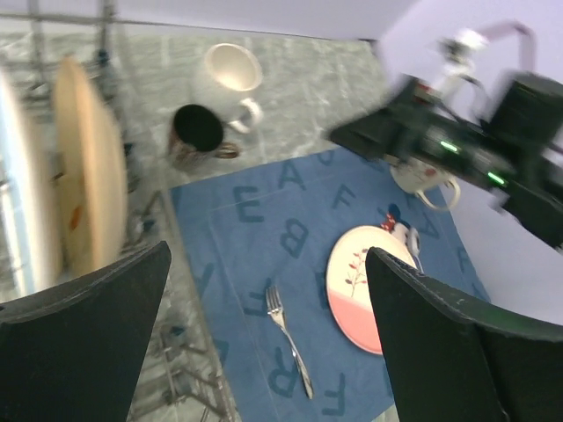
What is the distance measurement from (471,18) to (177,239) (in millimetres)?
670

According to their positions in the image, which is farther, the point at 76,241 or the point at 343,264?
the point at 343,264

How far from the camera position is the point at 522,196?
33.3 centimetres

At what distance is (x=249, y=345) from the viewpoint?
1.492 feet

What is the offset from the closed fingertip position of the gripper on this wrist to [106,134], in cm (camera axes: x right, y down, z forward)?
(-11.3, -7.1, 8.3)

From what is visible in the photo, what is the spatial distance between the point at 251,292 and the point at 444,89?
0.350 meters

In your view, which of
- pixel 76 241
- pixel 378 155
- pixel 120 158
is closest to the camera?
pixel 120 158

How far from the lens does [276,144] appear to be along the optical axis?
1.897ft

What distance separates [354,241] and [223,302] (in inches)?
9.80

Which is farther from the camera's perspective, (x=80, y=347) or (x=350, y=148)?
(x=350, y=148)

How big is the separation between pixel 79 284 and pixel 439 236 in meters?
0.718

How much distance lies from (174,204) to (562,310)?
73.3 cm

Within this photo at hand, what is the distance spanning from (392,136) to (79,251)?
355 mm

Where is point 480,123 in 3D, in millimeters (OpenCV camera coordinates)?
(214, -96, 364)

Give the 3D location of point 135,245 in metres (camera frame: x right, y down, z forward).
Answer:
(-0.181, 0.041, 0.428)

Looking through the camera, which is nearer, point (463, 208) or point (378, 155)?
point (378, 155)

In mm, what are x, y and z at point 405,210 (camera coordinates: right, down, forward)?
(248, -5, 677)

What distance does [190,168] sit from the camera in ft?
1.560

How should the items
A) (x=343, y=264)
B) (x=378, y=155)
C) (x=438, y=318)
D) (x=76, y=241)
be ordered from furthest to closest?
(x=343, y=264) → (x=378, y=155) → (x=76, y=241) → (x=438, y=318)

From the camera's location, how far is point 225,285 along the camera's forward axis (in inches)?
18.19

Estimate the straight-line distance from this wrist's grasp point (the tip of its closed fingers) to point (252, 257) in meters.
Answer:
0.348

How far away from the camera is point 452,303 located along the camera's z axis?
3.36 inches

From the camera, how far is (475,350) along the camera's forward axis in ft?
0.215

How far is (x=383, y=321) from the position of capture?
0.408ft

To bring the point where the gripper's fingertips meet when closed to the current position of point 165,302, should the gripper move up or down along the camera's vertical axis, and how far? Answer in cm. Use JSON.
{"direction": "down", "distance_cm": 9.3}

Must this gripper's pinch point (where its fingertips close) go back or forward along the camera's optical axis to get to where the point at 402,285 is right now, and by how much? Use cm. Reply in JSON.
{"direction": "back", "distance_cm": 4.4}

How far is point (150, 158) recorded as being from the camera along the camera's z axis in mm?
468
